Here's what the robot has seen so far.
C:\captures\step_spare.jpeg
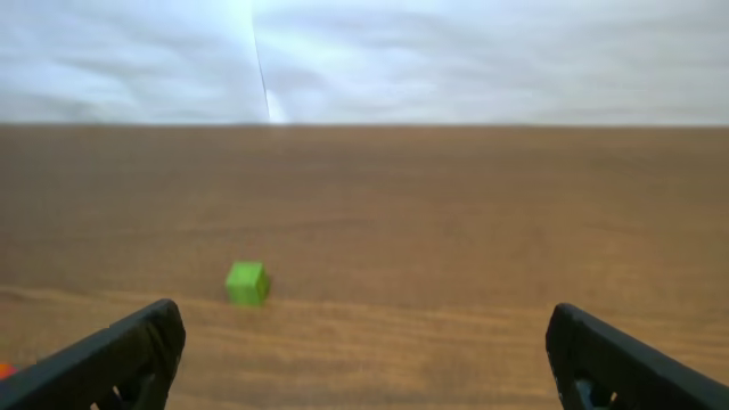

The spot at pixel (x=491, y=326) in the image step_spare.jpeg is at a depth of 30.2 cm.
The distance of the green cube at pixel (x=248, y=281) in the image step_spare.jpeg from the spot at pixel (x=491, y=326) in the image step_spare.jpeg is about 20.7 cm.
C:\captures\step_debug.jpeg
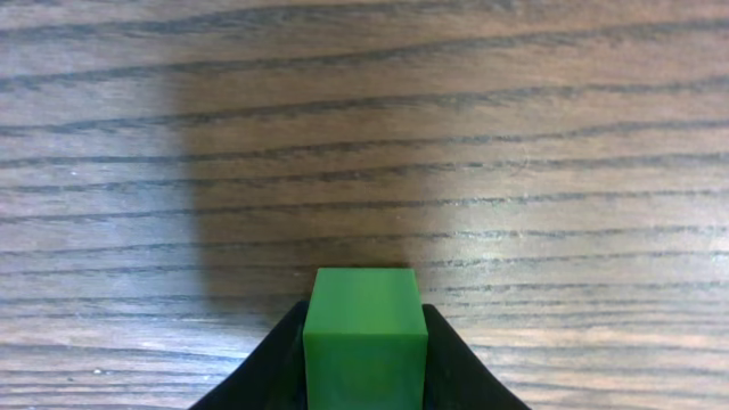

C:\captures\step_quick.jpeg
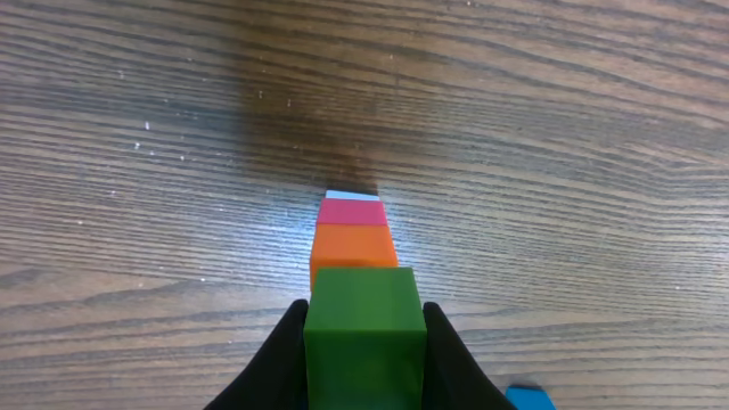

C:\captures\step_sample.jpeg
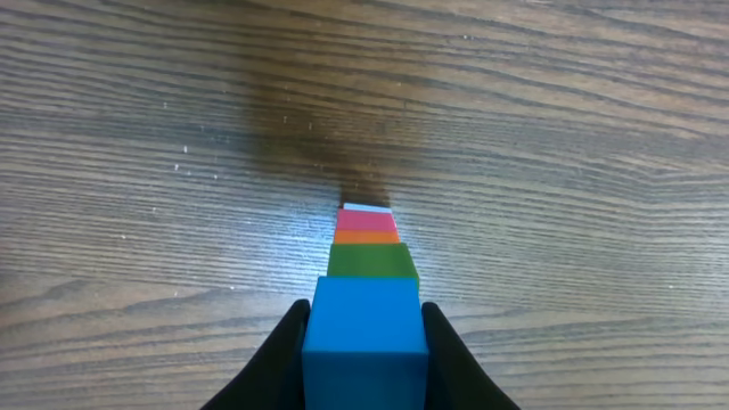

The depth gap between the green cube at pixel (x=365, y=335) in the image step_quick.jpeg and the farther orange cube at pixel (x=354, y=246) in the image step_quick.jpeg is 4.2 cm.
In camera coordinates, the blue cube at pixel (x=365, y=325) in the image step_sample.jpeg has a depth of 8.3 cm.
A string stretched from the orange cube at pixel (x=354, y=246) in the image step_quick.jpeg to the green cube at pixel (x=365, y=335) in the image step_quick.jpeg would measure 4.5 cm.
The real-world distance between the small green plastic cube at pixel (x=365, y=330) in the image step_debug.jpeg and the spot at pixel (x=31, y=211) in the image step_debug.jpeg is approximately 9.6 cm.
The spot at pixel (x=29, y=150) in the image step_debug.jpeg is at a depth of 9.5 cm.
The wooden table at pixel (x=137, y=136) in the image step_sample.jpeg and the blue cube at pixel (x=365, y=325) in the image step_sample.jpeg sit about 17.0 cm from each other.
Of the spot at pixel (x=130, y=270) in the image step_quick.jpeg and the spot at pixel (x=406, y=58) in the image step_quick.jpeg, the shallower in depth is the spot at pixel (x=406, y=58) in the image step_quick.jpeg.
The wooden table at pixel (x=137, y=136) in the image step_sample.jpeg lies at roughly 19.0 cm from the camera.
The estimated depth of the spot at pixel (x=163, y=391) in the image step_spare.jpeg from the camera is 9.0 cm.
